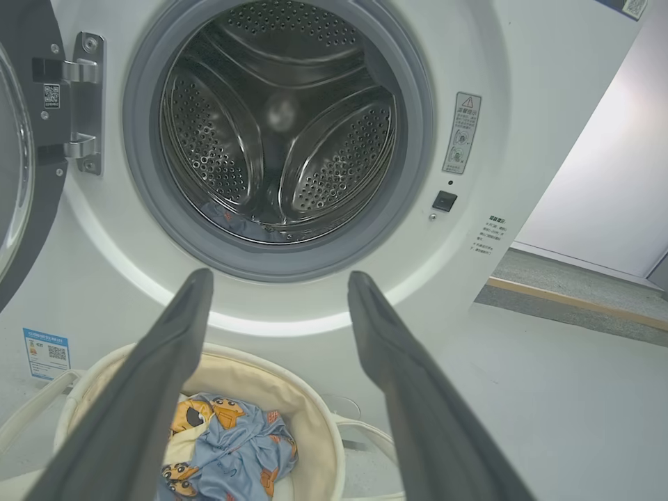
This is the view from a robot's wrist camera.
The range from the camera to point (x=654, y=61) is 121.0 cm.
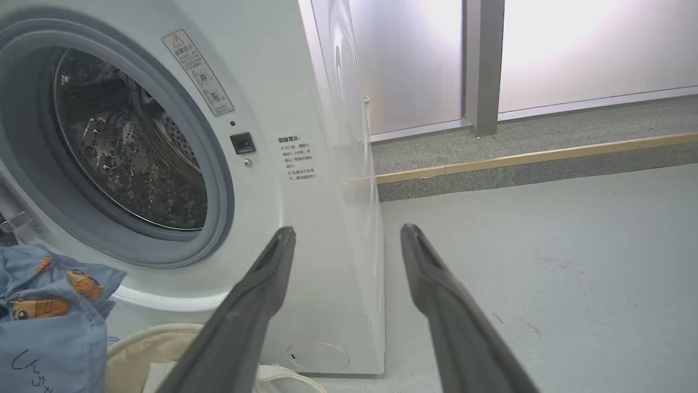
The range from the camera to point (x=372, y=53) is 96.7 cm.
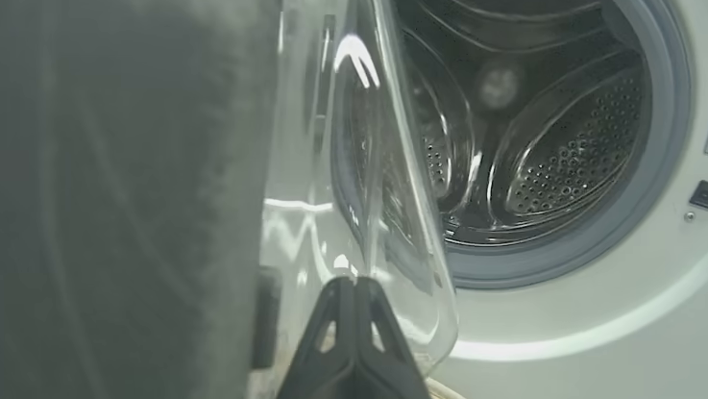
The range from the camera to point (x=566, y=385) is 47.2 cm.
